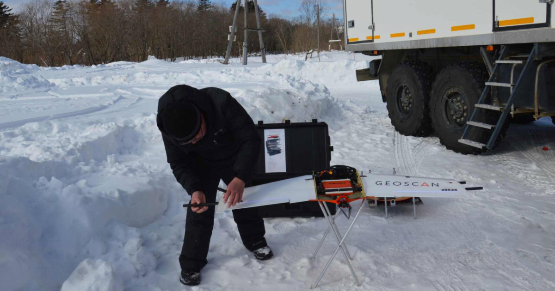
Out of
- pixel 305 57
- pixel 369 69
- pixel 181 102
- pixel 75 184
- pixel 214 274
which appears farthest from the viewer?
pixel 305 57

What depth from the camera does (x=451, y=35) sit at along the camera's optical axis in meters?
6.66

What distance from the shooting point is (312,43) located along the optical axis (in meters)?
32.4

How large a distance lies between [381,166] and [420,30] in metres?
2.30

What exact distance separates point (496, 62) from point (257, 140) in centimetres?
386

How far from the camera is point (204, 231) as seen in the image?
11.7ft

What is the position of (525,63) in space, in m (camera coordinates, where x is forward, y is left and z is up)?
(5.61, -2.90, 0.97)

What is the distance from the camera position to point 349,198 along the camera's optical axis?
317cm

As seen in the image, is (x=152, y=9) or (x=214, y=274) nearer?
(x=214, y=274)

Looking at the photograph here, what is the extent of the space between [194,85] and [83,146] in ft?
22.9

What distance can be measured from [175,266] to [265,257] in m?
0.70

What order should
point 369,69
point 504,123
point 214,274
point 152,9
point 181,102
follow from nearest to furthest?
point 181,102 < point 214,274 < point 504,123 < point 369,69 < point 152,9

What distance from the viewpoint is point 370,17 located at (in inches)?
337

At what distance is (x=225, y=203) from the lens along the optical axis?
10.6ft

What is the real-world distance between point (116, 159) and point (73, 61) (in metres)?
29.5

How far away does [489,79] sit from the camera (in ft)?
20.6

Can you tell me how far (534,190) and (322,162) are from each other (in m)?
2.48

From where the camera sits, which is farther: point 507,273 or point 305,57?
point 305,57

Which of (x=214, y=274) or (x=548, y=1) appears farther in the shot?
(x=548, y=1)

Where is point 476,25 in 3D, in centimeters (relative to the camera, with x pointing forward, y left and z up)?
(618, -257, 155)

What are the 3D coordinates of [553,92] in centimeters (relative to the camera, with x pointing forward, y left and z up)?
(558, -322, 62)

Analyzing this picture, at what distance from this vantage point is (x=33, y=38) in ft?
107

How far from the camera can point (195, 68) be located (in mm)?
20375
